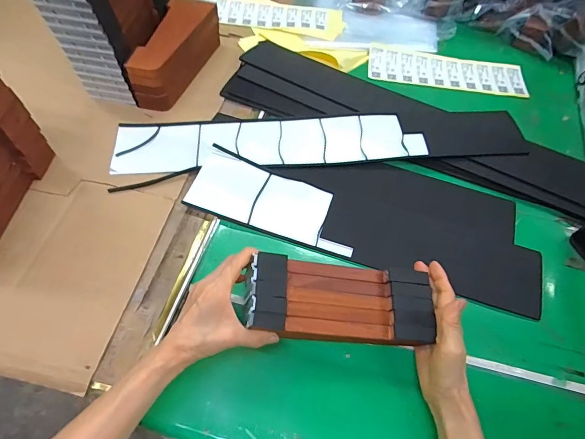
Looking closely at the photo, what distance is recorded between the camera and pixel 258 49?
693 millimetres

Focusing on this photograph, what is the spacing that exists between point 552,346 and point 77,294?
0.577 meters

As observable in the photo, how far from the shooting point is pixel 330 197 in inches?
20.55

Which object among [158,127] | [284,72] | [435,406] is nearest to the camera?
[435,406]

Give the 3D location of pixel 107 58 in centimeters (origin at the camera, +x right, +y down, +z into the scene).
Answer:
(-27.6, -24.0, 55.3)

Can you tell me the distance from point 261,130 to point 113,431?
433mm

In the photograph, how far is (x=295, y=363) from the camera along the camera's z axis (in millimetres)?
413

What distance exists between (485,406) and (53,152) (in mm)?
663

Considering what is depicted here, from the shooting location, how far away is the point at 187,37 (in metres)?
0.597

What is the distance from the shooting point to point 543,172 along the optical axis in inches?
20.58

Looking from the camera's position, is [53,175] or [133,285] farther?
[53,175]

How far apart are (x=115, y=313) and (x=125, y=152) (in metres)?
0.252

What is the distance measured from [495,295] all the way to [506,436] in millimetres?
158

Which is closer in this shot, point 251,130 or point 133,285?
point 133,285

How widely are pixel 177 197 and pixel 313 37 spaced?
0.442 metres

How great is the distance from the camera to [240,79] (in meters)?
0.652

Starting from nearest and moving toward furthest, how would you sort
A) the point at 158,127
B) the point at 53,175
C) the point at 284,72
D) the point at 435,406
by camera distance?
1. the point at 435,406
2. the point at 53,175
3. the point at 158,127
4. the point at 284,72

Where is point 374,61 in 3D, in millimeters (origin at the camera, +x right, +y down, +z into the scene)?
(160, -308, 703)

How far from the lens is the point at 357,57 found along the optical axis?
2.300 feet

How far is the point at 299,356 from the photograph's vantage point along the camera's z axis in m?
0.417

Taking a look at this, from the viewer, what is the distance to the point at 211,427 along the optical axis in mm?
381

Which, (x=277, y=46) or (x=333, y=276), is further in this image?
(x=277, y=46)

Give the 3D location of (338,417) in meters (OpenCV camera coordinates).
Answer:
(0.051, 0.214, 0.390)
